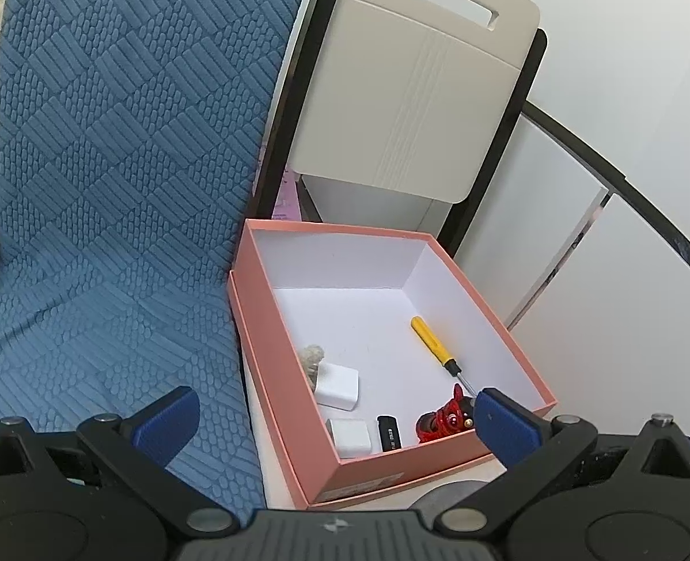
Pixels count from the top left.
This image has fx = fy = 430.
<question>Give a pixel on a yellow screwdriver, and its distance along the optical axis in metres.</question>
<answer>(434, 342), 0.64 m</answer>
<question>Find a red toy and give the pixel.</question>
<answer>(446, 420)</answer>
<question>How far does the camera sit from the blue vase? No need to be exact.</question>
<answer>no blue vase in this image</answer>
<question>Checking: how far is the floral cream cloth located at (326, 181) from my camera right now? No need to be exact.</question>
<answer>not found</answer>
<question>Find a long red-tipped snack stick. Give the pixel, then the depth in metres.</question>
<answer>not in this picture</answer>
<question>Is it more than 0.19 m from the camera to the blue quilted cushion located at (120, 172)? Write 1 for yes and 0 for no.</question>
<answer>1</answer>
